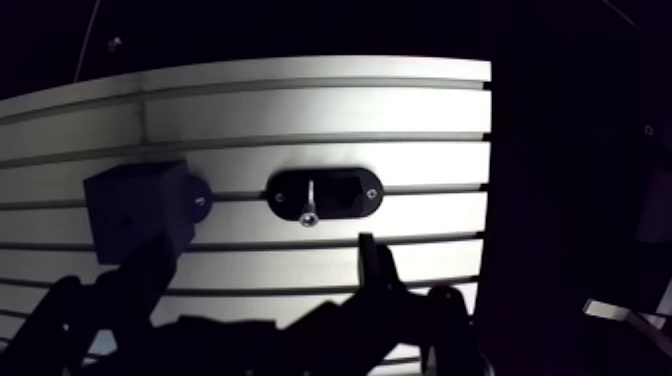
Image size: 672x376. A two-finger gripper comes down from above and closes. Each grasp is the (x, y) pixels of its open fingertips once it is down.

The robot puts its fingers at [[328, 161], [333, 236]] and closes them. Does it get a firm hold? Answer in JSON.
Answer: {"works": true}

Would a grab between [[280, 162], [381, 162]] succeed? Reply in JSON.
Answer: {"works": false, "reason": "misses"}

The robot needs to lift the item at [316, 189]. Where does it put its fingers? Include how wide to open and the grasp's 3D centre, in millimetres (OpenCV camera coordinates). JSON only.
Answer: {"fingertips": [[322, 238], [328, 160]], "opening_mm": 68, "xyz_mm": [-6, 2, 326]}

